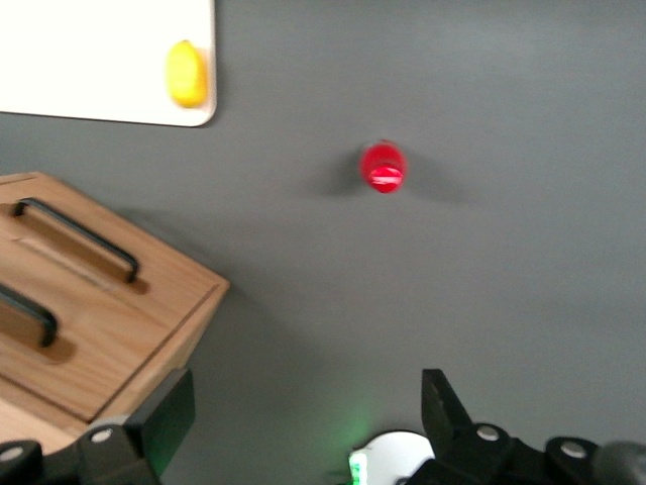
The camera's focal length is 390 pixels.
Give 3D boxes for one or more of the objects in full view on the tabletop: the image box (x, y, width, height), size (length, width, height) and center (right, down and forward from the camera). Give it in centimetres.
1. red bottle: [359, 140, 49, 53]; [4.8, 3.8, 18.9]; [6.8, -9.8, 46.1] cm

